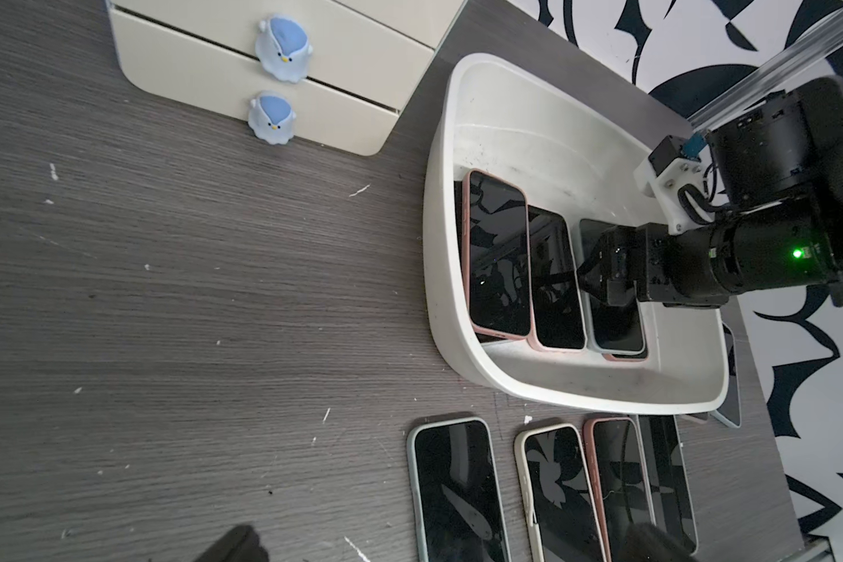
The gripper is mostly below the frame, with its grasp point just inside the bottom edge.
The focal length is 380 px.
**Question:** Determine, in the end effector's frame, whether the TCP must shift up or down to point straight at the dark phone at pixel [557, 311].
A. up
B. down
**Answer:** B

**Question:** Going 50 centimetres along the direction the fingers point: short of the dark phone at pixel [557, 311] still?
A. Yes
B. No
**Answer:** B

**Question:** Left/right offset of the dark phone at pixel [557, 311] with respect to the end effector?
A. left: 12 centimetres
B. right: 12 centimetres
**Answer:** B

